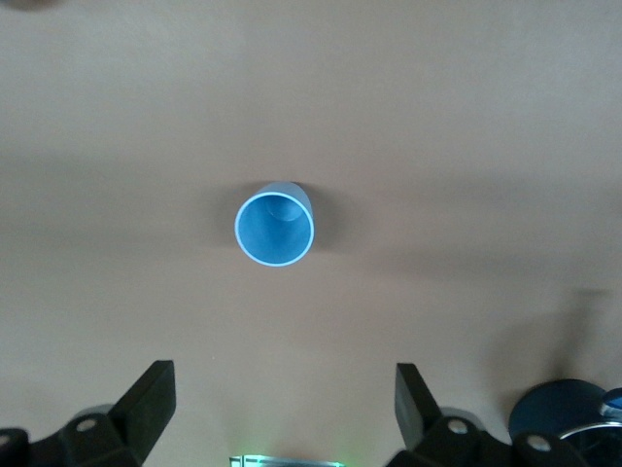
- the surface at 548,405 camera range: 0.52 m
- the surface at 317,154 distance to camera: 0.45 m
- distance camera to the surface at 89,426: 0.10 m
- relative depth the surface at 303,431 wrt the surface at 131,246: 0.11 m
- the surface at 51,320 z distance from camera: 0.55 m
